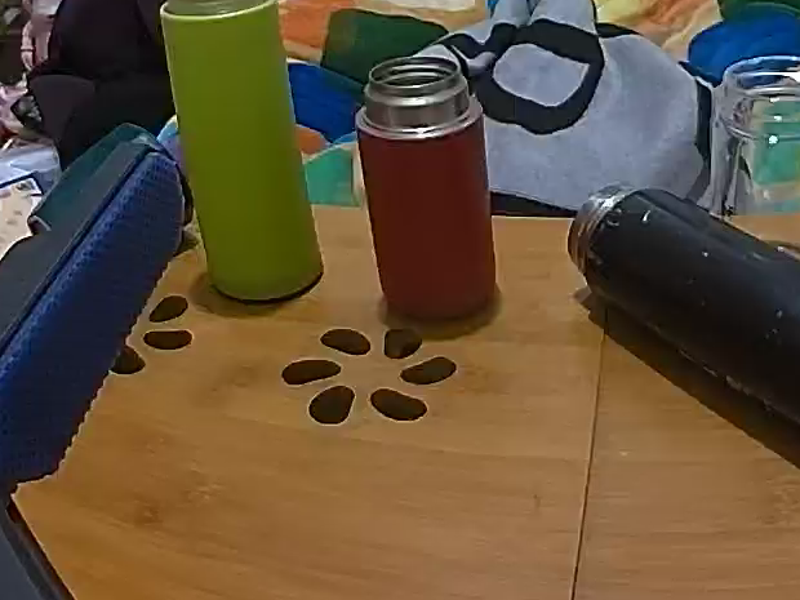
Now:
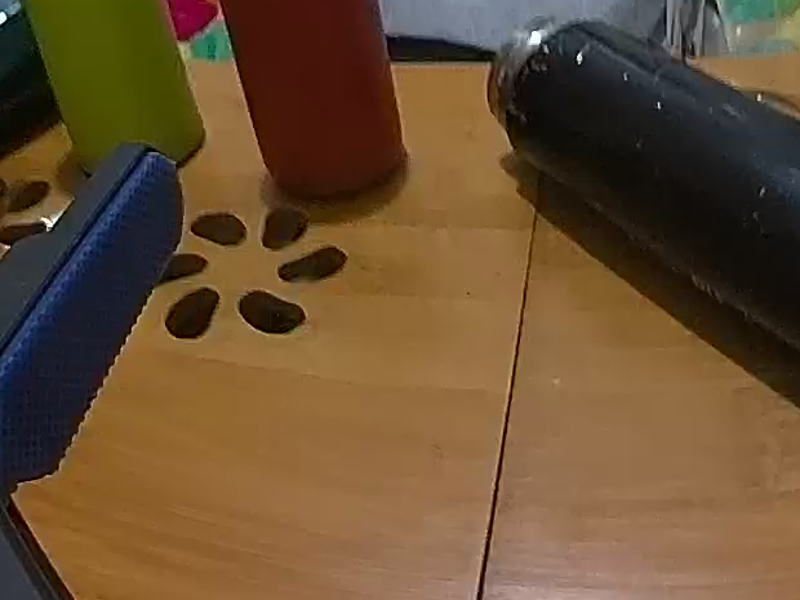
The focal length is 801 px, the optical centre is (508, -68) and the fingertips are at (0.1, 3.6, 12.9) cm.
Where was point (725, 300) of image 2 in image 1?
[752, 394]
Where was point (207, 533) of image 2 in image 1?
[357, 561]
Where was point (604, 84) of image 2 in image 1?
[663, 238]
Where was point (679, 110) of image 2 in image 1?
[720, 257]
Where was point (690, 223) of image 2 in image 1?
[728, 337]
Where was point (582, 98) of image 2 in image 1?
[646, 249]
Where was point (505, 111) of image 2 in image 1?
[583, 257]
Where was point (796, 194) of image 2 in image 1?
out of view
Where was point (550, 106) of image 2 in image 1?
[621, 254]
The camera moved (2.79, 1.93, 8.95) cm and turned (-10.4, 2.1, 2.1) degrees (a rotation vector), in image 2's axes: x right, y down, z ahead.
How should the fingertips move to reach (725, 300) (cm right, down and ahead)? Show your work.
Match in image 1: (752, 394)
Lens distortion: too large to triangulate
Depth by eye: about 21.7 cm
Right of the camera: about 6.6 cm
Down from the camera: about 11.1 cm
Offset = (right, down, depth) - fingertips = (6.6, 11.1, 21.7) - (0.1, 3.6, 12.9) = (6.5, 7.5, 8.8) cm
Would closing now pinch that exact spot? no
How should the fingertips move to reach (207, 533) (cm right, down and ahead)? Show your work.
Match in image 1: (357, 561)
Lens distortion: too large to triangulate
Depth by eye: about 16.0 cm
Right of the camera: about -8.2 cm
Down from the camera: about 16.4 cm
Offset = (right, down, depth) - fingertips = (-8.2, 16.4, 16.0) - (0.1, 3.6, 12.9) = (-8.3, 12.8, 3.1) cm
Would closing now pinch that exact spot? no
